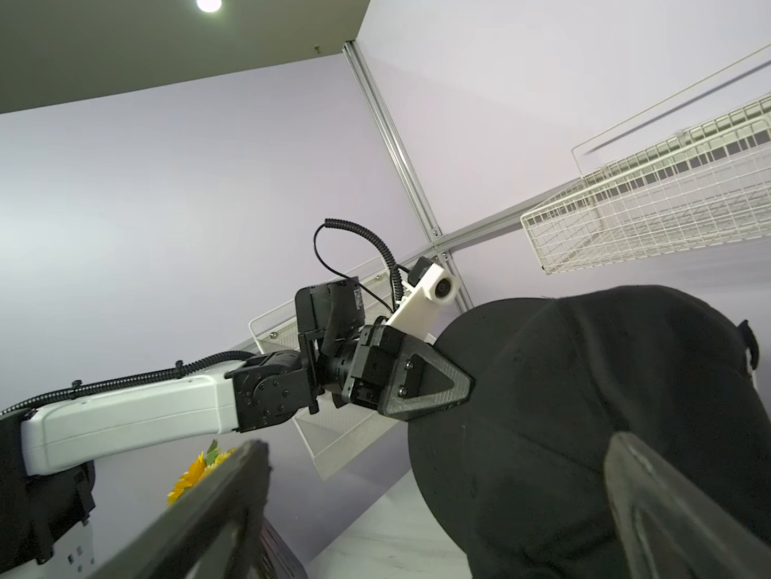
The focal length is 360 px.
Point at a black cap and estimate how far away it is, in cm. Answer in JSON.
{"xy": [591, 366], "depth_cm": 16.8}
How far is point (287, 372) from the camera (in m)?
0.361
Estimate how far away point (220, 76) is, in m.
0.798
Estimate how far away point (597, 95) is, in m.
0.501
